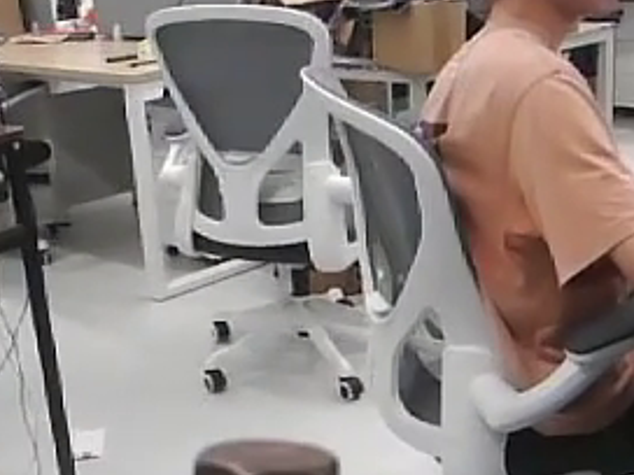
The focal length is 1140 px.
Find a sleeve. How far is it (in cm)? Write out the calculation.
Position in the image: (588, 203)
Opposite edges: (522, 99), (612, 249)
Span in the image = √((612 − 522)² + (249 − 99)²) = 175 px
Actual span ≈ 21.4 cm
Depth = focal length × actual span ÷ span in the image = 1140 × 21.4 ÷ 175 = 139.4 cm
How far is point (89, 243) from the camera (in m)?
4.498
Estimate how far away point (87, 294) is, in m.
3.901
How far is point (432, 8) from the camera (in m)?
3.303
